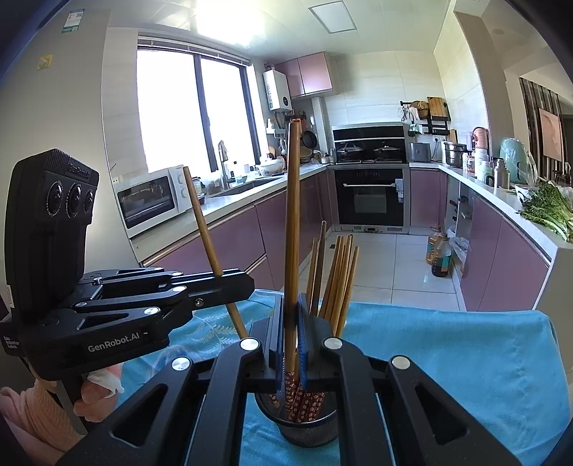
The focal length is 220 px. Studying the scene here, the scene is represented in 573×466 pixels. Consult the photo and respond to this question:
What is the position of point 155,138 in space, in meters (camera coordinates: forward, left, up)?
(1.217, 0.945, 0.785)

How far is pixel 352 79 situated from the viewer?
209.6 centimetres

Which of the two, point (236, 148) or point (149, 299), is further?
point (236, 148)

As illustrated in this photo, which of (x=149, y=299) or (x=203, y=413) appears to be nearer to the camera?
(x=203, y=413)

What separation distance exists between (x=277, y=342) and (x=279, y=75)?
289.7 cm

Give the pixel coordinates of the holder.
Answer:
(308, 428)

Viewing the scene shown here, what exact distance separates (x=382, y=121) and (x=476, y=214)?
1.894 metres

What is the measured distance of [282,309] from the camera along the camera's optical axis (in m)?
0.107

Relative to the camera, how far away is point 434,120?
185.1 centimetres

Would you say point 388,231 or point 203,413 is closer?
point 203,413

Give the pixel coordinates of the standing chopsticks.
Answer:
[337,276]

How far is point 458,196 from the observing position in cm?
124.4

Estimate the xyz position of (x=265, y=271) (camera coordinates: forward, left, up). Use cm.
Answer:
(134.3, 13.8, -14.5)

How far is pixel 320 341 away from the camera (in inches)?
3.28

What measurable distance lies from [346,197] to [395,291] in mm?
1260

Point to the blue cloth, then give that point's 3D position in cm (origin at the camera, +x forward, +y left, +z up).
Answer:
[448,358], at (21.9, -22.5, -15.6)

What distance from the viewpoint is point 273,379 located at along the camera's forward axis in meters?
0.067

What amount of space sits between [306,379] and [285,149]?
2606 mm

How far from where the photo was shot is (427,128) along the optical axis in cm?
194.8

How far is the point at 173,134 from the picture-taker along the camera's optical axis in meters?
1.352
